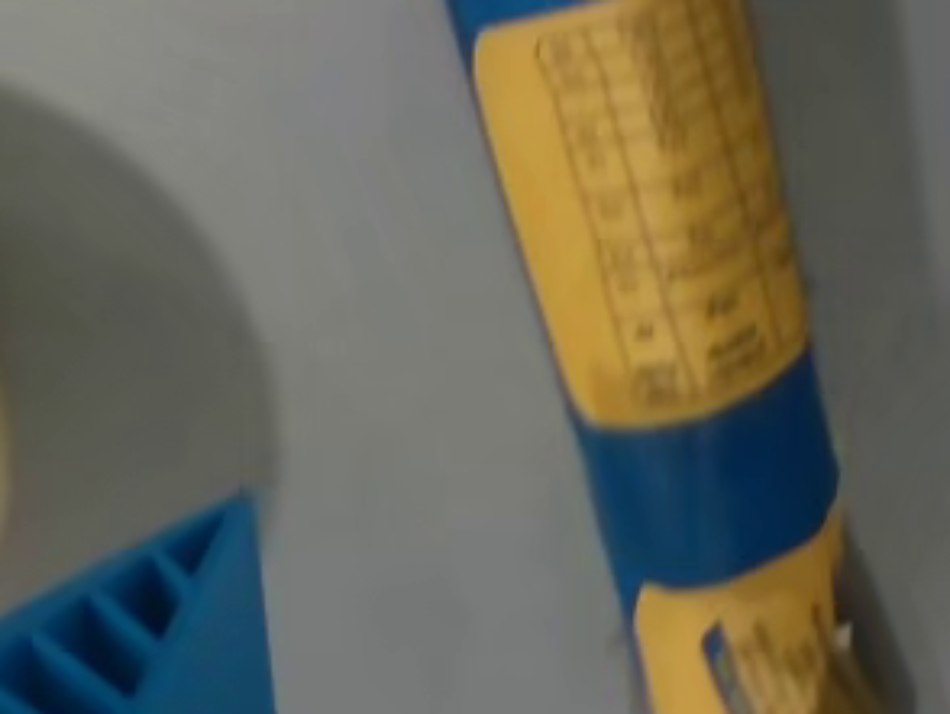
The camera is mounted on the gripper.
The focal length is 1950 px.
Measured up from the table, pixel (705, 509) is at 0.032 metres.
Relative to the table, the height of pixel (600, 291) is 0.031 metres.
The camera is 0.252 metres above the table.
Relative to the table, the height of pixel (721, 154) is 0.031 metres.
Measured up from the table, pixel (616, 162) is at 0.034 metres.
